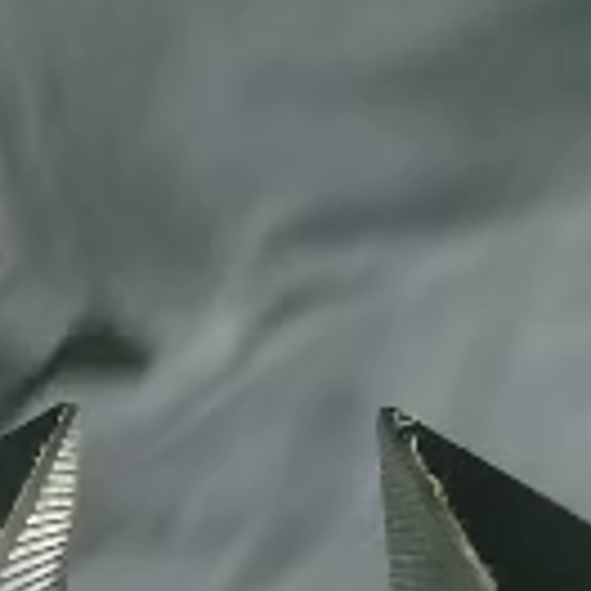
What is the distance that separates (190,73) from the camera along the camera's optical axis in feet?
0.580

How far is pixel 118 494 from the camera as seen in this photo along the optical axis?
0.775 feet

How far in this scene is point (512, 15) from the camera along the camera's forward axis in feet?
0.650

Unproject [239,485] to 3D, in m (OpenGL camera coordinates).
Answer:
(-0.013, -0.045, -0.252)

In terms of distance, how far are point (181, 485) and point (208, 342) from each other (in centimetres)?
4.3

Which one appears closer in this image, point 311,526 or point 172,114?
point 172,114

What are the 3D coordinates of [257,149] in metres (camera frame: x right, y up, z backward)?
(-0.007, 0.026, -0.193)

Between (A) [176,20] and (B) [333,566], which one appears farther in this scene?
(B) [333,566]

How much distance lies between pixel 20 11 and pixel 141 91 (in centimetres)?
2.5

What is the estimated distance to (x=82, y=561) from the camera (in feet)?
0.807

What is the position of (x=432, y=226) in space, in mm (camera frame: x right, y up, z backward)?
(28, 14, -223)

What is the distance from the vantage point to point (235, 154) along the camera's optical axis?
192 millimetres

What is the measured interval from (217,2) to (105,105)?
0.97 inches

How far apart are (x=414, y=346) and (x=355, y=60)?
0.078 m

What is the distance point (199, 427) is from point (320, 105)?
7.9cm

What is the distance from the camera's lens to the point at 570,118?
0.221 m

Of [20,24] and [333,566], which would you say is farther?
[333,566]

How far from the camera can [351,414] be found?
25.1cm

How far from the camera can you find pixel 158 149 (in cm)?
18.5

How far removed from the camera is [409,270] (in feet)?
0.749

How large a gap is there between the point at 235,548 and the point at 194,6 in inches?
5.72
